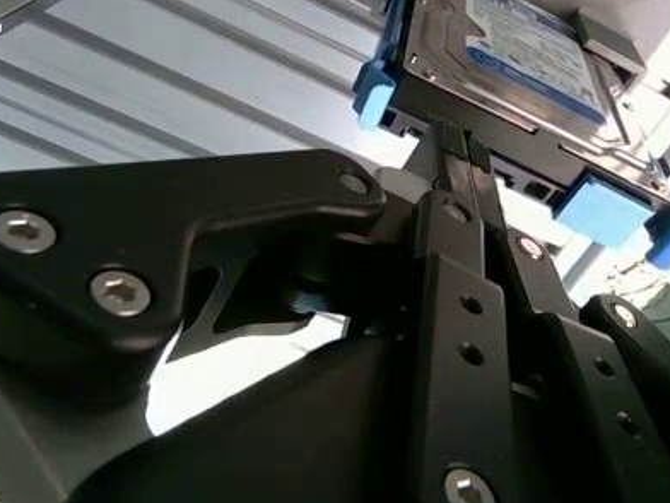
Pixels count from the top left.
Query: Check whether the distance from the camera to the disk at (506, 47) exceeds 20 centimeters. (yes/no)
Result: Yes.
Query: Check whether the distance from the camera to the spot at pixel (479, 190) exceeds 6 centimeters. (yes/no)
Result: Yes.
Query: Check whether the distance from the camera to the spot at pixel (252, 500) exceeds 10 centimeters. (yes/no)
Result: No.
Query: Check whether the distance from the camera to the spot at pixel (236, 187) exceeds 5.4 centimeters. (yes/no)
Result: Yes.
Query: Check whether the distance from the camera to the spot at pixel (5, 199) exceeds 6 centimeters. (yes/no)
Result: Yes.
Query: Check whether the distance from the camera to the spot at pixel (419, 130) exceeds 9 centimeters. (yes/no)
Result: Yes.
